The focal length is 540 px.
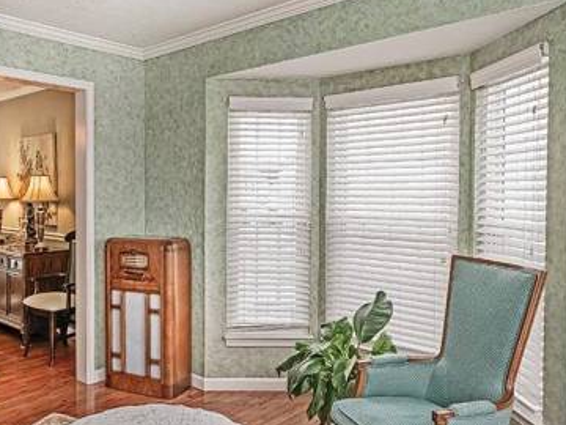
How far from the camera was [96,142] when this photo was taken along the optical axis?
4.00 meters

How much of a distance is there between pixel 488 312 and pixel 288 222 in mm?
1709

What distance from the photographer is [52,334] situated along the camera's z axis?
446 centimetres

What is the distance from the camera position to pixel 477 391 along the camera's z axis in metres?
2.59

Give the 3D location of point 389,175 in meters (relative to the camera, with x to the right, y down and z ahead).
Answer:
(0.70, -0.26, 3.80)

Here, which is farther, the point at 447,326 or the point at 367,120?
the point at 367,120

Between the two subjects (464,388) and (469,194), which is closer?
(464,388)

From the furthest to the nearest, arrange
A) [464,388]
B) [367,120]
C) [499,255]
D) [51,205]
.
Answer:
[51,205] → [367,120] → [499,255] → [464,388]

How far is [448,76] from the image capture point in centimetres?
352

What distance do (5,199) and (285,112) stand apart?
12.4 feet

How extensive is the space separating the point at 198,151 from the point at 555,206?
91.1 inches

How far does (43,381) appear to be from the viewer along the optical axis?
4025 mm

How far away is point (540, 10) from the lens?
2.66 m

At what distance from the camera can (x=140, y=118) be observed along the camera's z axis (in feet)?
14.1

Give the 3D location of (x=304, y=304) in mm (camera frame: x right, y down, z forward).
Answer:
(138, 687, 4117)

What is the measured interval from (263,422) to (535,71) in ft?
8.39

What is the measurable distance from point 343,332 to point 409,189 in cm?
112

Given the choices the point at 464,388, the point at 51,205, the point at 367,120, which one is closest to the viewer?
the point at 464,388

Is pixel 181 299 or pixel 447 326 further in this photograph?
pixel 181 299

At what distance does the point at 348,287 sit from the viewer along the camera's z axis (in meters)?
4.02

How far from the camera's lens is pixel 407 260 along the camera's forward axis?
3.75 meters

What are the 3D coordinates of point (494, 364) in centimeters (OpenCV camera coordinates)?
(92, 67, 257)

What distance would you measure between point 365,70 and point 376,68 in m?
0.08
